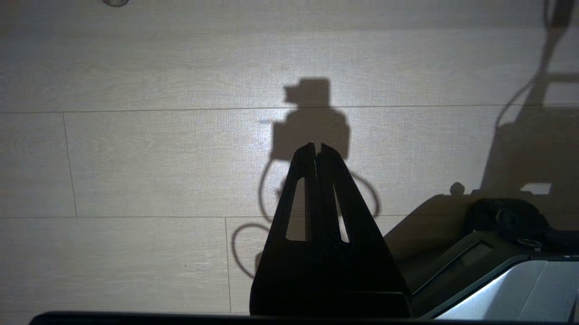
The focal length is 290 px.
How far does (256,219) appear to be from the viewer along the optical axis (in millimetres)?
540

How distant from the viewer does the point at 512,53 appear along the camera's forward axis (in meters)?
0.487

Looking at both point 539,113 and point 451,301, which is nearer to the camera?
point 451,301

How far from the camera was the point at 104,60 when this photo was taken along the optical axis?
1.655 feet

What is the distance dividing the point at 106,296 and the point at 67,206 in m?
0.193

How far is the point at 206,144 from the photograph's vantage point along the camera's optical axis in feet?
1.710

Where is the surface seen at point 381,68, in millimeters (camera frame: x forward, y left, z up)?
(495, -154, 167)

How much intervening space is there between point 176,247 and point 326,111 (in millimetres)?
376

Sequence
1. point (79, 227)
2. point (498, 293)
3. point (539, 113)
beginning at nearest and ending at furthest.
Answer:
point (498, 293) → point (539, 113) → point (79, 227)

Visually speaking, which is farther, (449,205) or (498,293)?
(449,205)

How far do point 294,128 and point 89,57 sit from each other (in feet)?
1.236

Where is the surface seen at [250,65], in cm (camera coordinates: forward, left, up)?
(50.0, 6.7, 17.3)

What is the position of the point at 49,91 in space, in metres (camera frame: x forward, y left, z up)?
(0.517, 0.428, 0.135)

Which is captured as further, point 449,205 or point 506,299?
point 449,205

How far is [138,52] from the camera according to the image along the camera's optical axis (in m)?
0.501

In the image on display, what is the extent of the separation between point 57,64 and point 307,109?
1.454ft

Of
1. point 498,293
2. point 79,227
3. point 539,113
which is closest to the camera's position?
point 498,293

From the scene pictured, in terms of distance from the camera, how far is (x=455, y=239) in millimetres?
535

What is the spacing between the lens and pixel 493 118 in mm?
504

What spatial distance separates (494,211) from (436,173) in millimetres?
110

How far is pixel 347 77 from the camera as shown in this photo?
0.499 metres

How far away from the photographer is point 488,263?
30.8 cm

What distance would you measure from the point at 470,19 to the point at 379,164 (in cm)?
27.9
